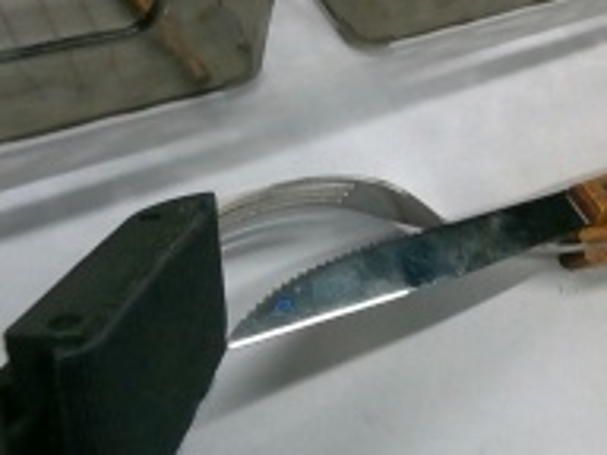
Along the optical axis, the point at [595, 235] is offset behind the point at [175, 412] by 9.4 cm.
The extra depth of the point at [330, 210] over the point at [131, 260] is 10.5 cm.
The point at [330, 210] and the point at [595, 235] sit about 7.4 cm from each other.
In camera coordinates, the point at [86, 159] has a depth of 18.3 cm.
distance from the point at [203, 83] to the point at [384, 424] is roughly 10.3 cm
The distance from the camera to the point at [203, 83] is 19.5 cm.
